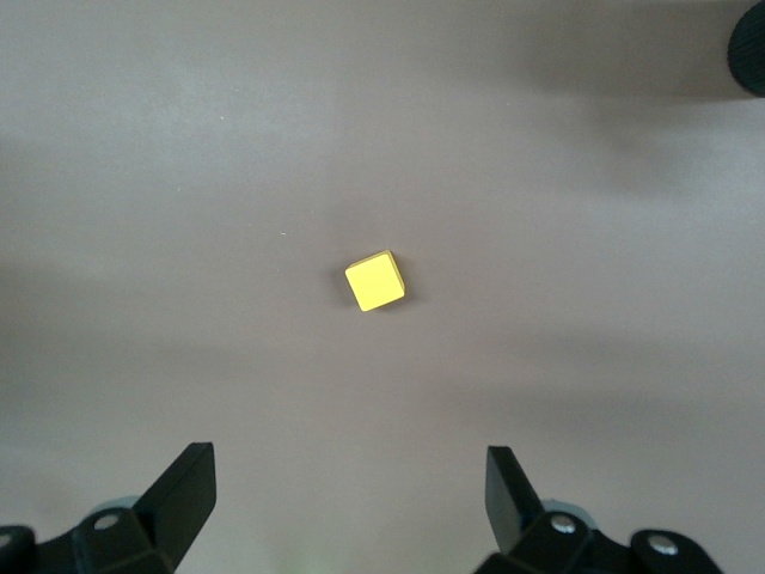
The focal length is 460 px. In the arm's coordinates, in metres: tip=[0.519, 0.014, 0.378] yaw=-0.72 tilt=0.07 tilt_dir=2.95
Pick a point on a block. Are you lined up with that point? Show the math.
Block: at (377, 281)
Where the gripper would land: (391, 297)
Error right in the picture ≈ -0.015 m
Error up in the picture ≈ 0.017 m
Picture right, in the arm's axes = (cos(yaw), sin(yaw)) = (cos(-0.72), sin(-0.72)) = (0.752, -0.659)
Picture up, in the arm's axes = (-sin(yaw), cos(yaw)) = (0.659, 0.752)
Move = error right × picture right + error up × picture up = -0.015 × (0.752, -0.659) + 0.017 × (0.659, 0.752) = (0.000, 0.023) m
Target = tip + move = (0.519, 0.014) + (0.000, 0.023) = (0.519, 0.037) m
Distance to move = √(0.000² + 0.023²) = 0.023 m
Lined up (within 0.02 m)? 0.023 ≥ 0.02, so no
